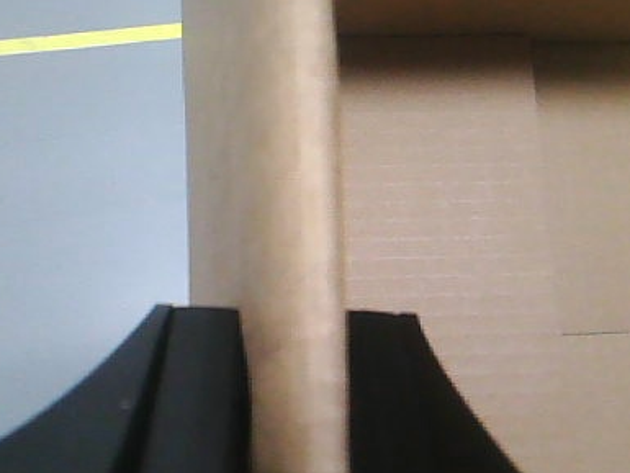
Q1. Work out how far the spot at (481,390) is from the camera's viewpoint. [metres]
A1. 0.312

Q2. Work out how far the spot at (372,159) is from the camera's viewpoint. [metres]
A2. 0.323

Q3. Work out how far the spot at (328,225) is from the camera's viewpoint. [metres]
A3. 0.091

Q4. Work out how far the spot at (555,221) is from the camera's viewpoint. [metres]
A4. 0.333

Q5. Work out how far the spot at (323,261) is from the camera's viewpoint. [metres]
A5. 0.090

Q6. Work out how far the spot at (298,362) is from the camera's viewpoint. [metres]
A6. 0.089

